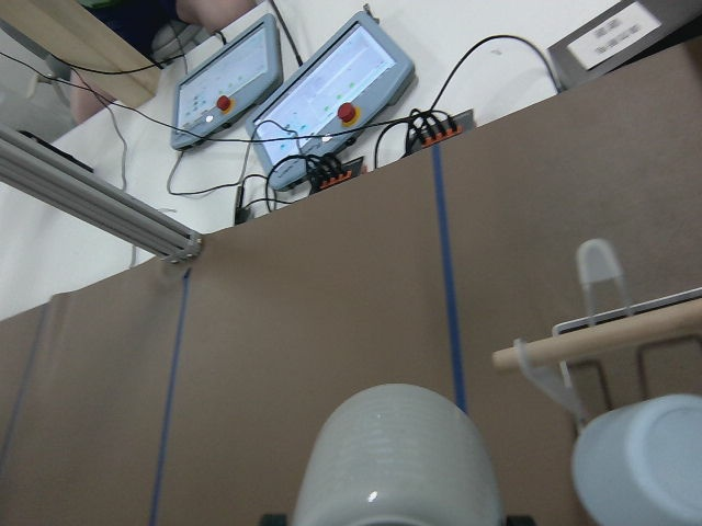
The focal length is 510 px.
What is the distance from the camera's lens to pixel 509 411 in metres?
0.43

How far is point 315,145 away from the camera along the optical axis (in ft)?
2.68

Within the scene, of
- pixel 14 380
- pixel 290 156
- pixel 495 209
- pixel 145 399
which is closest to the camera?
pixel 495 209

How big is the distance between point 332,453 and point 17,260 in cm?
150.1

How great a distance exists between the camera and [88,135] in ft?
4.71

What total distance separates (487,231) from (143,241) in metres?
0.47

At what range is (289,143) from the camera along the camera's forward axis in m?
0.86

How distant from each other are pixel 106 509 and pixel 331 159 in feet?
1.83

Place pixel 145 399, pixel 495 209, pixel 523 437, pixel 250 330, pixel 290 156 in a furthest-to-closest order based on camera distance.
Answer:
1. pixel 290 156
2. pixel 145 399
3. pixel 250 330
4. pixel 495 209
5. pixel 523 437

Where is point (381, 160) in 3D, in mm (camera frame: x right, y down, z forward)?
(43, -151, 759)

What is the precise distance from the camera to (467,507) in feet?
0.44

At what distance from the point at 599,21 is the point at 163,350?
0.69 meters

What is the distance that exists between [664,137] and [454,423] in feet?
1.32

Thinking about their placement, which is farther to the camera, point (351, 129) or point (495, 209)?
point (351, 129)

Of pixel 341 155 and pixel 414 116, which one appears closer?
pixel 414 116

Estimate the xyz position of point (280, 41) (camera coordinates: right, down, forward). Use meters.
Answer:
(-0.148, -0.454, 1.043)

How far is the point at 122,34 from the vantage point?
142.2cm

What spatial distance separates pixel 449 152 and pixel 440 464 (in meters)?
0.47

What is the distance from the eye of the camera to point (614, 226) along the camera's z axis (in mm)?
439

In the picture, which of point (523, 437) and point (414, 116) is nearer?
point (523, 437)

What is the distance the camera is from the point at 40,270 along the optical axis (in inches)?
49.73

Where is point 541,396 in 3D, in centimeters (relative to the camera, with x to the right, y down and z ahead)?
(15.6, 11.1, 41.8)

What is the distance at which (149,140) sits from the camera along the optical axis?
120.7 cm
